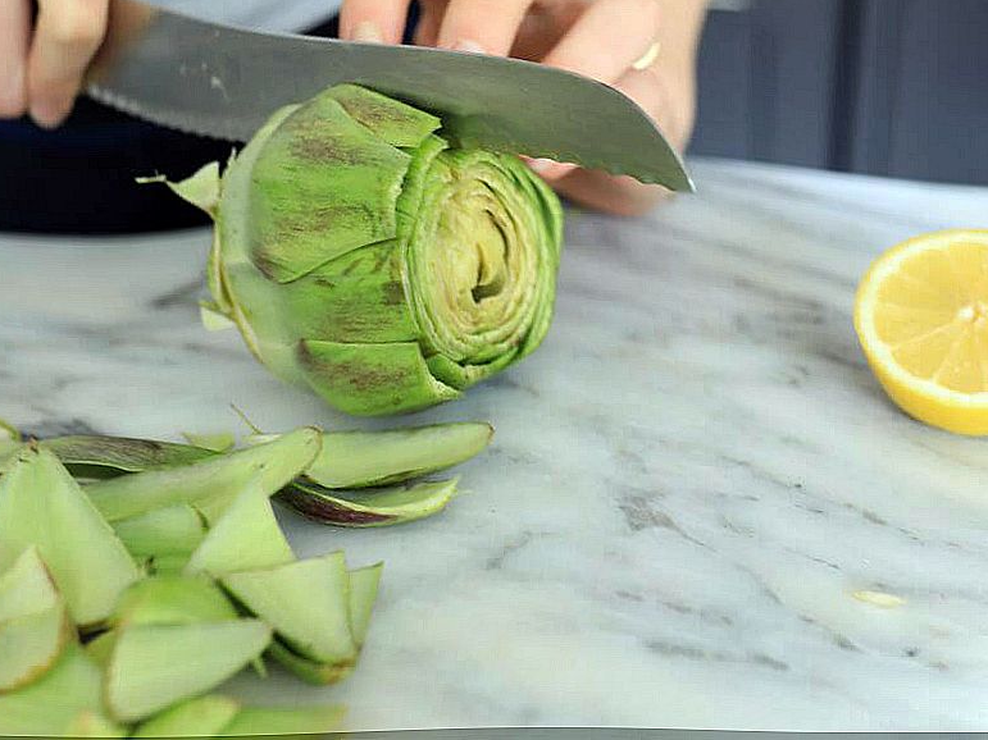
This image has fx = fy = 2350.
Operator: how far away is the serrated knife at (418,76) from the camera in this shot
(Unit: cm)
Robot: approximately 69.8 cm
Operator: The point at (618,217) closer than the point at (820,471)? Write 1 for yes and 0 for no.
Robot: 0
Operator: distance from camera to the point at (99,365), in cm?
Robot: approximately 76.4 cm
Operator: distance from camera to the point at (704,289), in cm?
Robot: approximately 80.6 cm
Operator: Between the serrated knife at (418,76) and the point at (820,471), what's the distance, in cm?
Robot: approximately 16.6 cm
